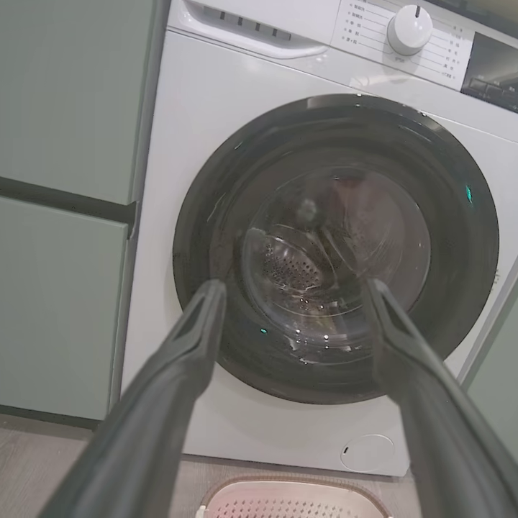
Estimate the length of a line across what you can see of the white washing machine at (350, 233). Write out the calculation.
True span ≈ 59.4 cm
Endpoints: (142, 206), (516, 255)
Span in pixels = √((516 - 142)² + (255 - 206)²) = 377 px
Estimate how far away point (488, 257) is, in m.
0.540
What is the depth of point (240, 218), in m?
0.518
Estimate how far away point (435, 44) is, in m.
0.475
